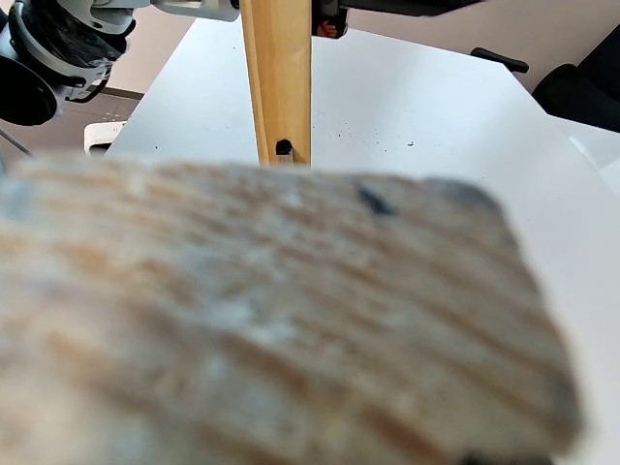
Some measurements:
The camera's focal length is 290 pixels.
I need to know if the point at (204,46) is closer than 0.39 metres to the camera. no
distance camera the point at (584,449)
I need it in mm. ~239 millimetres
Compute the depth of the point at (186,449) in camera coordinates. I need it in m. ~0.121 metres
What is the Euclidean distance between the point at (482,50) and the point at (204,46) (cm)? ~120.6 centimetres
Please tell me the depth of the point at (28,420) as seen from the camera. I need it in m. ~0.112 metres
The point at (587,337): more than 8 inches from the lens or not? yes
